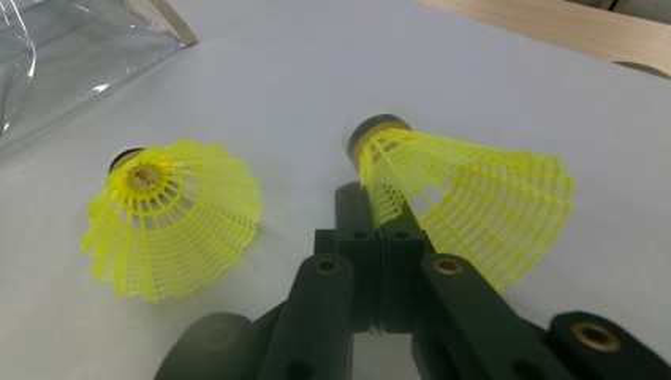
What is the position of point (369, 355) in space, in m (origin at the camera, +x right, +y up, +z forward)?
(0.013, -0.060, 0.125)

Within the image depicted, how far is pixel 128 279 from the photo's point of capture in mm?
126

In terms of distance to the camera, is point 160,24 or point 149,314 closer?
point 149,314

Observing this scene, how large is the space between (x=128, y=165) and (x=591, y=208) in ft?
0.67

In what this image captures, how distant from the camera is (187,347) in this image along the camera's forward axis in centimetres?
5.5

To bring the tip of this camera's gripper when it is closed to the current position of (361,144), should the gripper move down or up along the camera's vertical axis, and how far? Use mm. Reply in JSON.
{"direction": "up", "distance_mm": 25}

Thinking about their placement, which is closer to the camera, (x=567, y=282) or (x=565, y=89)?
(x=567, y=282)

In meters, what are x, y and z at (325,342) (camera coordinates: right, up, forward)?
(-0.001, -0.024, 0.053)

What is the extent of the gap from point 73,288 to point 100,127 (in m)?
0.11

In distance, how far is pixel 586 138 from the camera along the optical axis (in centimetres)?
17.4

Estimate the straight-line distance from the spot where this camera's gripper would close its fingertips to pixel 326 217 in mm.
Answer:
50

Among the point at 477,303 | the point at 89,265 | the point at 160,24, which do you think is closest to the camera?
the point at 477,303

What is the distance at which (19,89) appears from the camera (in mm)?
243

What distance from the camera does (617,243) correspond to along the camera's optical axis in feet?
0.46

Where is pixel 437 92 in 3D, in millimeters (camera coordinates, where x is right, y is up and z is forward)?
(62, 58, 204)

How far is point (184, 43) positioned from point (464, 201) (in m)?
0.23

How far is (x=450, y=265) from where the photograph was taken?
0.245ft

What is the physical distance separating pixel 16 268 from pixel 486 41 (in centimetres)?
29.4

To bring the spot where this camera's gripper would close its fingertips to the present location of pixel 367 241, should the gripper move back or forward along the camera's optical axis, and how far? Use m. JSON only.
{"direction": "back", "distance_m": 0.033}

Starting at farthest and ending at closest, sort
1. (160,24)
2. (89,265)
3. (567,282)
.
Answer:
1. (160,24)
2. (89,265)
3. (567,282)

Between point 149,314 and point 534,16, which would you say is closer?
point 149,314

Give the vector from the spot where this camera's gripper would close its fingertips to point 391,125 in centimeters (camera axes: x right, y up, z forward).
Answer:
(1.3, 3.3, 1.8)

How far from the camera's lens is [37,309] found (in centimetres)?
14.7

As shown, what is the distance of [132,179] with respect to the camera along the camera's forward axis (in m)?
0.16

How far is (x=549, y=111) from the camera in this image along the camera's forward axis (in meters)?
0.19

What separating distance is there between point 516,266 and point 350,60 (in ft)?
0.54

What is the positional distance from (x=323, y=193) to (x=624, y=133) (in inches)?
6.13
